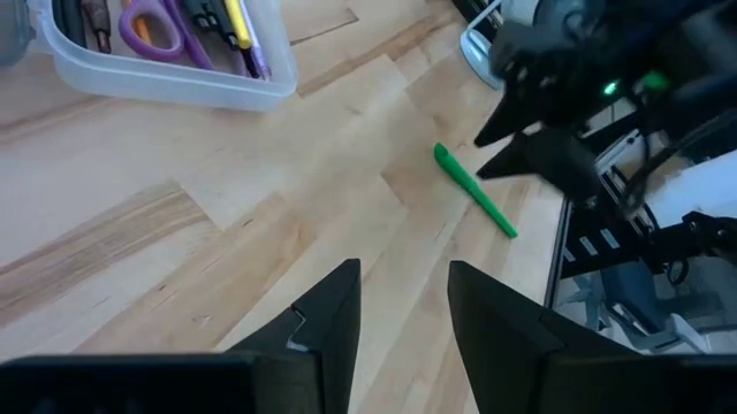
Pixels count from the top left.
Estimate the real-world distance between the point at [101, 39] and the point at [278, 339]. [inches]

9.1 inches

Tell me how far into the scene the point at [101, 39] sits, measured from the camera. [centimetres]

Estimated at 20.6 centimetres.

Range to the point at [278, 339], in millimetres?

I'd say 62 millimetres.

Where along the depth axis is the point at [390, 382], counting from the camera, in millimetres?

Depth: 249 millimetres.

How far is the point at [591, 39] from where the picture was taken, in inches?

I'd estimate 11.0 inches.

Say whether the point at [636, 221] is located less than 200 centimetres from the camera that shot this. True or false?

true

